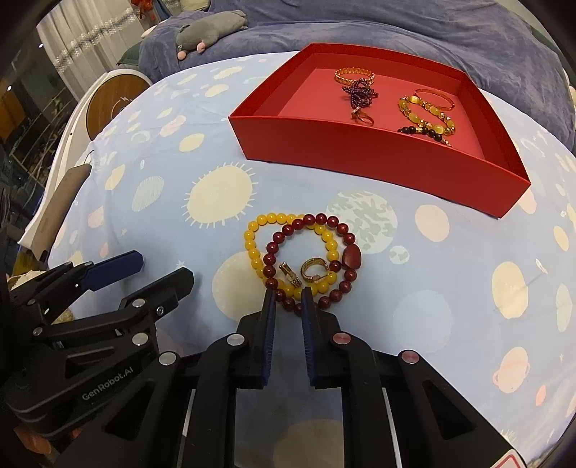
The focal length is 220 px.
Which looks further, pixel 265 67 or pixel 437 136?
pixel 265 67

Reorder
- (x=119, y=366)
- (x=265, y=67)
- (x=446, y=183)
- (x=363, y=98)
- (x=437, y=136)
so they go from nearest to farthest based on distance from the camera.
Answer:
(x=119, y=366)
(x=446, y=183)
(x=437, y=136)
(x=363, y=98)
(x=265, y=67)

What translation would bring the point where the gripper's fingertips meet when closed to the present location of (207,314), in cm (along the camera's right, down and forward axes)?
(-5.6, 1.1, 0.7)

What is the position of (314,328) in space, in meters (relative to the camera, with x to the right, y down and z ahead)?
(0.010, 0.034, 0.085)

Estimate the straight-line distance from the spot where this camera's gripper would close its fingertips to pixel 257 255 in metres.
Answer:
0.040

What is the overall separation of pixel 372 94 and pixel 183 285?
27.9cm

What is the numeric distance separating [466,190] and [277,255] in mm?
150

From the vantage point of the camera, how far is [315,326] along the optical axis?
86 millimetres

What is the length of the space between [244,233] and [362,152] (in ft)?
0.331

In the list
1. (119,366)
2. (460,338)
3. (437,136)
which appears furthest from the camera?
(437,136)

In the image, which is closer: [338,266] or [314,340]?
[314,340]

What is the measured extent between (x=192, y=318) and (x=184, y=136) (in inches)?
8.83

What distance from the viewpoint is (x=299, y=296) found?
0.428ft

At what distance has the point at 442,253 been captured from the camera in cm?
12.8

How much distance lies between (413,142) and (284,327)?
0.457 ft

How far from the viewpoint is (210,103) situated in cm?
27.3

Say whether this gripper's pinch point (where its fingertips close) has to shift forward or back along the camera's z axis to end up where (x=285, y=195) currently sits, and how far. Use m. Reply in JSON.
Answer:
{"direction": "forward", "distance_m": 0.040}

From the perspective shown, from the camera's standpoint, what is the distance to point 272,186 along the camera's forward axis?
17.5cm

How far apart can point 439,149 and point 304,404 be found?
174mm

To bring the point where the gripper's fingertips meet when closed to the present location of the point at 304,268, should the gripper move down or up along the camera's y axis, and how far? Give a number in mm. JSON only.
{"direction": "up", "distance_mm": 21}

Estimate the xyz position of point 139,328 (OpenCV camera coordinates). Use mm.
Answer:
(-69, 40, 81)

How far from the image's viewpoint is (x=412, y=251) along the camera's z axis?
5.24 inches

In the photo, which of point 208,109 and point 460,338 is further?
point 208,109

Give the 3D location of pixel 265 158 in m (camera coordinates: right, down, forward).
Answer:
(-0.021, -0.073, 0.183)

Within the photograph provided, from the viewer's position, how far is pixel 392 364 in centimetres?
6.7

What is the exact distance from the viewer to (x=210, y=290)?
14.4 centimetres

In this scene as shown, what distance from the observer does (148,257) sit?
16.5 centimetres
